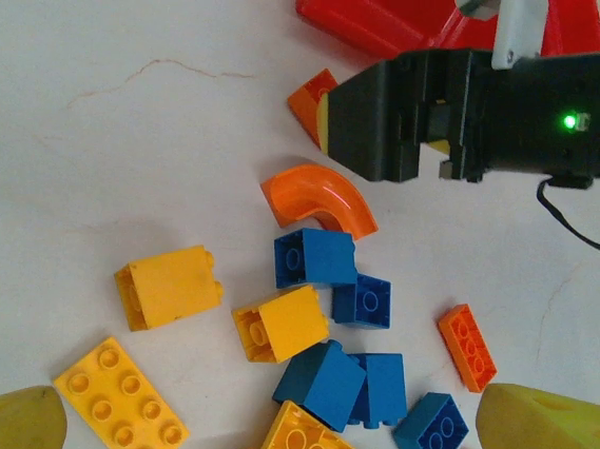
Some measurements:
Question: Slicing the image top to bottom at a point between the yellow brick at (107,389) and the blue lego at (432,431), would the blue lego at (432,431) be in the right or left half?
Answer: right

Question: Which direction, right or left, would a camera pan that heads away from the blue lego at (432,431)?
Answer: left

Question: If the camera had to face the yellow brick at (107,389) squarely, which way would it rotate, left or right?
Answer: left

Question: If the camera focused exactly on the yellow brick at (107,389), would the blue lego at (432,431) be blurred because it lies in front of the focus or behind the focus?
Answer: behind the focus

